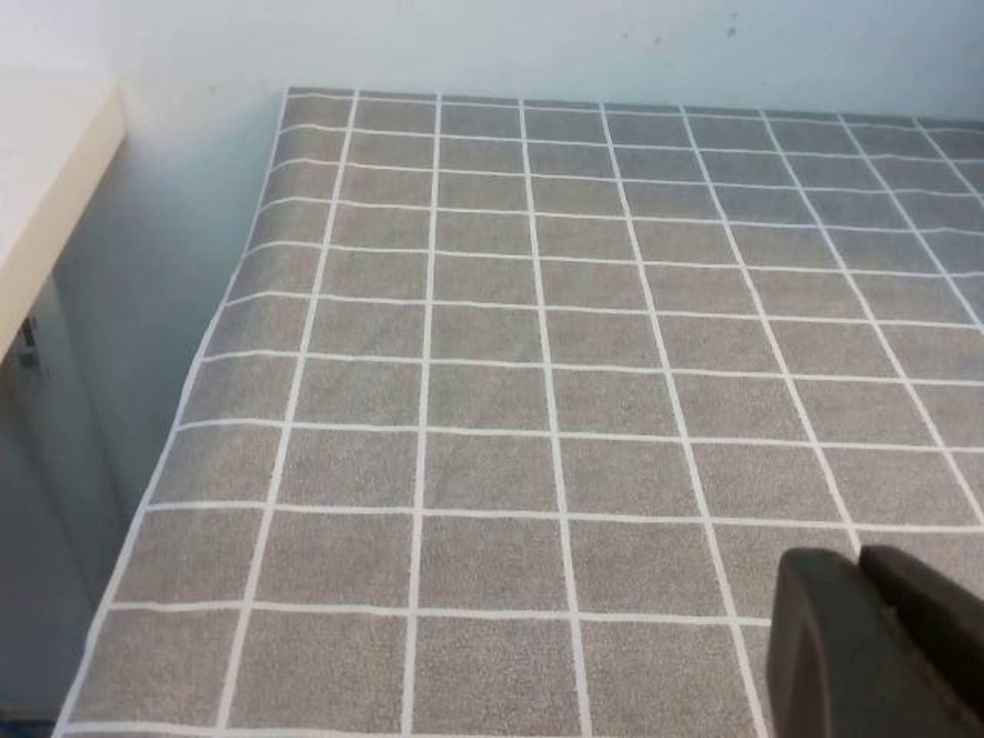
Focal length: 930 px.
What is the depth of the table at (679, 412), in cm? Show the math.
Physical span ≈ 31.7 cm
Edges: (177, 412), (974, 412)
Span in the image = 974 − 177 = 797 px
Distance = focal length × physical span ÷ span in the image = 930 × 31.7 ÷ 797 = 37.0 cm
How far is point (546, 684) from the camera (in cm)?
27.6
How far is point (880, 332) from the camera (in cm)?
42.0
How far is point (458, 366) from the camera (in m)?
0.386
